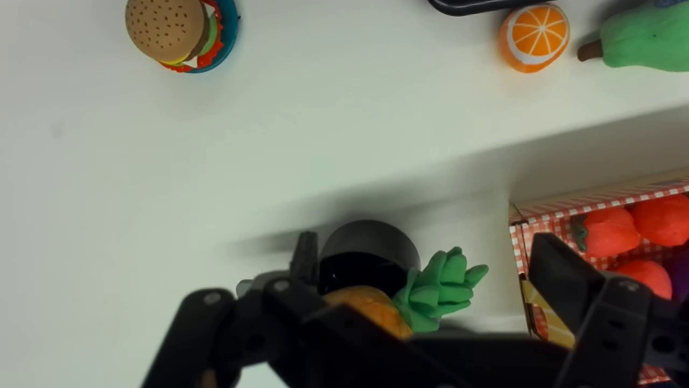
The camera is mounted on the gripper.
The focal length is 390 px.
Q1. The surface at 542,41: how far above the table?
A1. It's 0.040 meters up.

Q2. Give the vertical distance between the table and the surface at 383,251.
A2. Its height is 0.085 meters.

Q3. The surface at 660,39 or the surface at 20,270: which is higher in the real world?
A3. It's the surface at 660,39.

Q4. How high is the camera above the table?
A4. The camera is at 0.408 meters.

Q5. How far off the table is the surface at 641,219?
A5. Its height is 0.036 meters.

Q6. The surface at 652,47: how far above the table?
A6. Its height is 0.044 meters.

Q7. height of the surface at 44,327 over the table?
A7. It's 0.000 meters up.

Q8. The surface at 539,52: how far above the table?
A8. It's 0.039 meters up.

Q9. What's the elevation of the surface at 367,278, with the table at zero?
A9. Its height is 0.087 meters.

